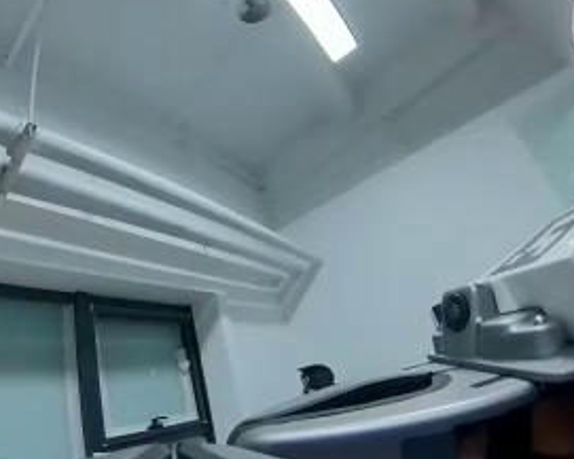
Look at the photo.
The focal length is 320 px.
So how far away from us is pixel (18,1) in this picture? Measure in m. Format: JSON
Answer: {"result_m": 1.33}
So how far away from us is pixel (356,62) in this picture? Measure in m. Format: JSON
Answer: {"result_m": 2.86}
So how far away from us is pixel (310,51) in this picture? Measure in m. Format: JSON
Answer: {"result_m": 2.59}
